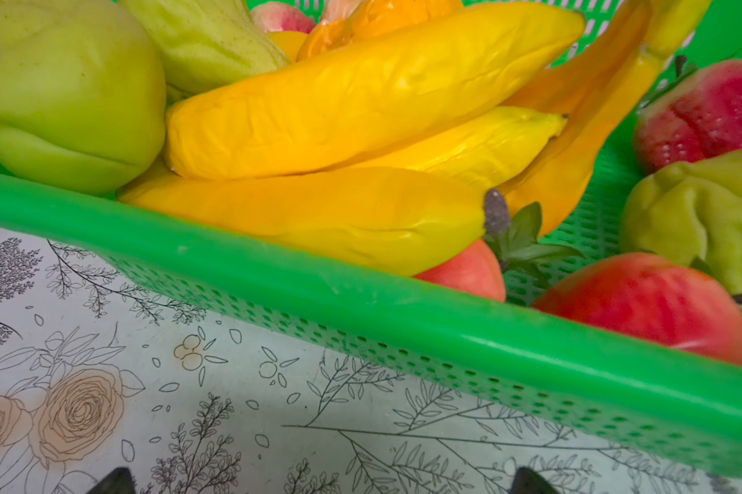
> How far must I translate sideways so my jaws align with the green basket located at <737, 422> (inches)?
2.8 in right.
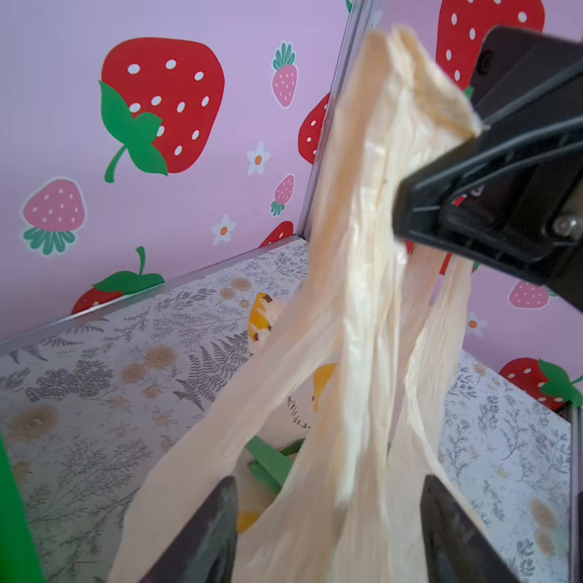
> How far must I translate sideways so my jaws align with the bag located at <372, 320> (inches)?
0.5 in right.
